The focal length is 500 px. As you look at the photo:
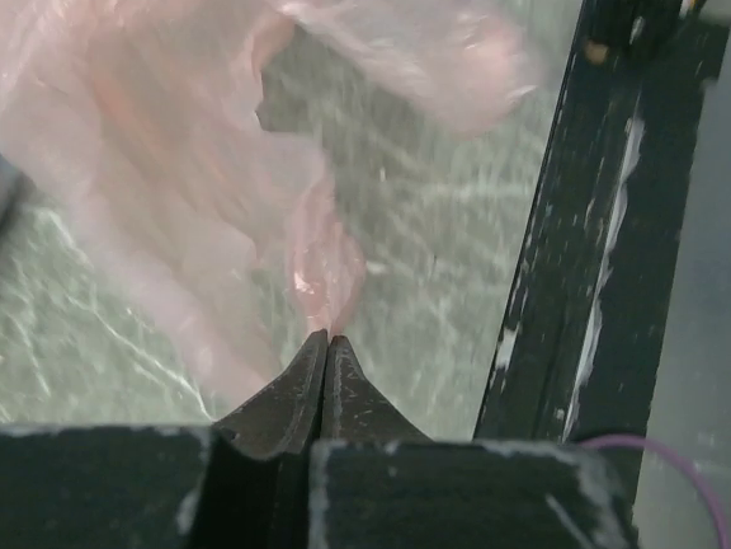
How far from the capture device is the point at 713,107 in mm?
436

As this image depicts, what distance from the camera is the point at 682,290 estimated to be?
39.8cm

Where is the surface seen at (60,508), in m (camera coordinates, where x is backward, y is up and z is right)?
(-0.030, -0.015, -0.019)

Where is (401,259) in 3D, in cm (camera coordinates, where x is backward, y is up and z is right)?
(-43.3, 1.3, 3.1)

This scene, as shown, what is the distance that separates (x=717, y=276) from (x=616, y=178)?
0.110m

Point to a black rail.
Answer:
(569, 233)

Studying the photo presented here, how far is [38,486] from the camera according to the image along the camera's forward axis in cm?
3.1

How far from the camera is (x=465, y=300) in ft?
1.370

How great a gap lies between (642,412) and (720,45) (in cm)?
33.3

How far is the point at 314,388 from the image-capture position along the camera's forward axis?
10.0 centimetres

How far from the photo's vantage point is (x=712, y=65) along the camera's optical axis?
0.446m

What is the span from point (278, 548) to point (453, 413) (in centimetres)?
35.1

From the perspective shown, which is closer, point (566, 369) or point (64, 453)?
point (64, 453)

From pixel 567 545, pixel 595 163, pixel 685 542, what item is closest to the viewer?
pixel 567 545

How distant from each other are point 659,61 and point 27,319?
0.627m

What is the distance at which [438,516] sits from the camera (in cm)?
3.1

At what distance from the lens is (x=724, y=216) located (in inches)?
16.17

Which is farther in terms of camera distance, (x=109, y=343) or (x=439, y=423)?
(x=109, y=343)
